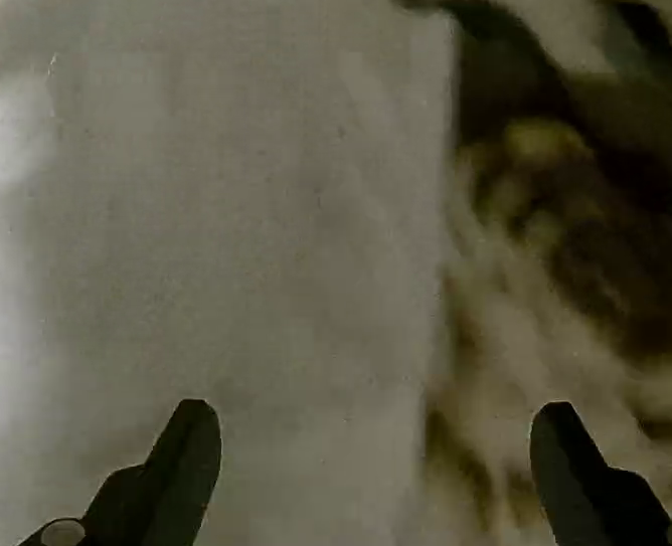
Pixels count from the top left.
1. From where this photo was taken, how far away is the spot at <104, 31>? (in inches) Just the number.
9.2
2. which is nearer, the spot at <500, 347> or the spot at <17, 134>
spot at <500, 347>
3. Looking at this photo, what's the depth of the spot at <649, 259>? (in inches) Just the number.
7.6
